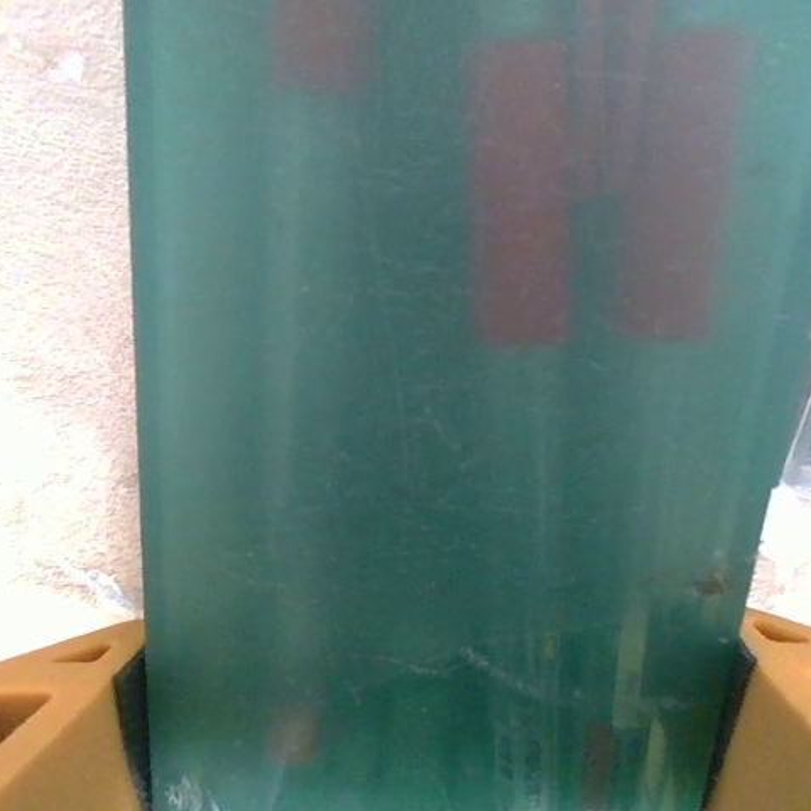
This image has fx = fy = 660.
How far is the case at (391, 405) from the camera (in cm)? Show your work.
Real span ≈ 6.6 cm
Endpoints: (137, 405), (798, 405)
Span in pixels = 798 − 137 = 661 px
Depth = focal length × real span ÷ span in pixels = 660 × 6.6 ÷ 661 = 6.6 cm
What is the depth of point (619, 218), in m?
0.061
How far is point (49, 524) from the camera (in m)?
0.101
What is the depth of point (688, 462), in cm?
6.7
